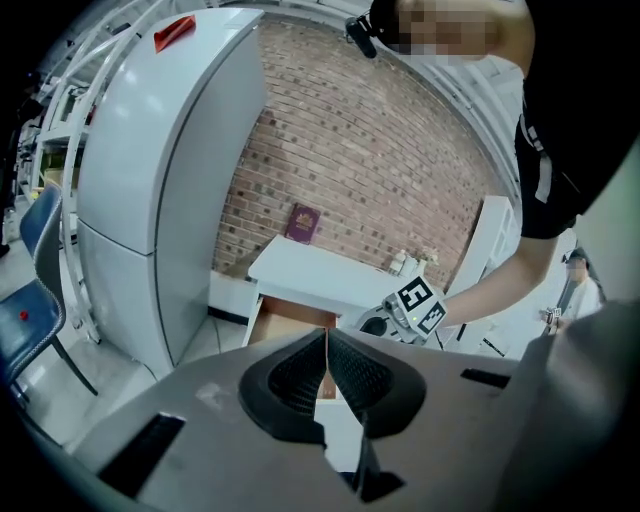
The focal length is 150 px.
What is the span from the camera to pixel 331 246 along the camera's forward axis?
1.005 metres

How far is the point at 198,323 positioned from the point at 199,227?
0.646 meters

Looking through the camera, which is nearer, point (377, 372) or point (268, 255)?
point (377, 372)

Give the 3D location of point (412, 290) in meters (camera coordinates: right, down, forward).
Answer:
(0.162, 0.063, 0.247)

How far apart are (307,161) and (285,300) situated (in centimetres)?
79.0

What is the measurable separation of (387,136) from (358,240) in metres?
0.770

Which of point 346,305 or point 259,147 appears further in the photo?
point 259,147

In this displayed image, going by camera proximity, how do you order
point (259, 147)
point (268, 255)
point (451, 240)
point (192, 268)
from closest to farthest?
point (268, 255)
point (192, 268)
point (259, 147)
point (451, 240)

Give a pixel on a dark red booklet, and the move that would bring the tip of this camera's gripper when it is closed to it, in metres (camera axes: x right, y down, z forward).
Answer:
(302, 223), offset (-0.129, -0.244, 0.767)

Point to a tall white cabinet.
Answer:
(151, 181)

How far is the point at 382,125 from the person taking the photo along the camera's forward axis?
31.76 inches

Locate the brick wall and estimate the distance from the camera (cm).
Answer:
(380,161), 88.6 cm

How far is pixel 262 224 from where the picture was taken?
87.9cm

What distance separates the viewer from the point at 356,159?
859 mm

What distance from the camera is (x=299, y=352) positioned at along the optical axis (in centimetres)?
7.0

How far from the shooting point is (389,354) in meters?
0.062

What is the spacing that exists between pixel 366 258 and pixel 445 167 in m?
1.079

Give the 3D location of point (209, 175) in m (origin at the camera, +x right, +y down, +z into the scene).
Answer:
(-0.459, -0.325, 0.484)

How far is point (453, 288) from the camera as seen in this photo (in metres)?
1.293

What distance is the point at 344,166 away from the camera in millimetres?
861
